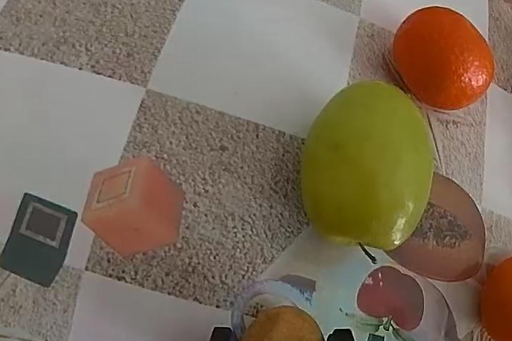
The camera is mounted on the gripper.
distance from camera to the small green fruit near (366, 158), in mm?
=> About 113 millimeters.
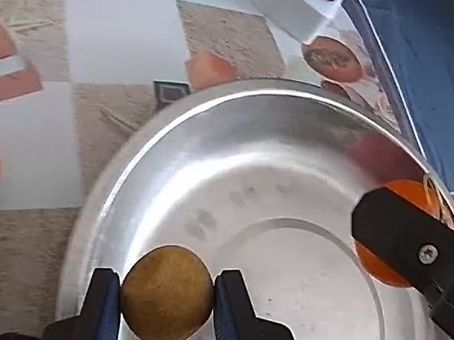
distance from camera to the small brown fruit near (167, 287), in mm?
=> About 115 millimeters.
